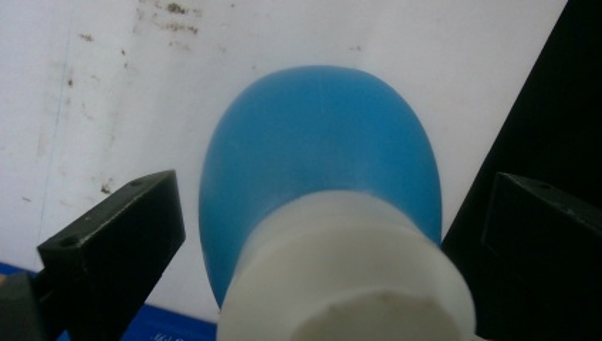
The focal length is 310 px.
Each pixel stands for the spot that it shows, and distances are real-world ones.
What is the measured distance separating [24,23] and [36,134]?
0.229 ft

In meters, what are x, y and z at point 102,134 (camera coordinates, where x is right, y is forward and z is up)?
(-0.137, 0.211, 0.025)

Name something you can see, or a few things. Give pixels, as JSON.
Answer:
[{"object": "blue bottle", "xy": [320, 155]}]

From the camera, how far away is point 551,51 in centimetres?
23.9

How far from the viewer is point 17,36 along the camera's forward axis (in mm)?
193

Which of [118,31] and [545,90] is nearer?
[118,31]

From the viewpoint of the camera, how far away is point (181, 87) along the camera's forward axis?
0.673 ft

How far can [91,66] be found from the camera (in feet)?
0.654

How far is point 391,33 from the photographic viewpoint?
20.2 cm

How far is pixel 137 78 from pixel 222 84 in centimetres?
5.6

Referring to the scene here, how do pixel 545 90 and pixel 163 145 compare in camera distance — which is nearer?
pixel 163 145

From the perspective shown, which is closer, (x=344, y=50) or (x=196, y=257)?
(x=344, y=50)

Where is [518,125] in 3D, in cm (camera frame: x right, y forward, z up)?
(18.6, 26.2, 3.9)

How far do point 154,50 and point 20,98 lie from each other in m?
0.096

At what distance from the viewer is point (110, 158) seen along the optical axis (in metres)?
0.216

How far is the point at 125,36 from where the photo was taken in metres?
0.196

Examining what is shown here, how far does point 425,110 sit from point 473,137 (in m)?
0.042

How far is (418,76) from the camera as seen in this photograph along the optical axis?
21.0cm
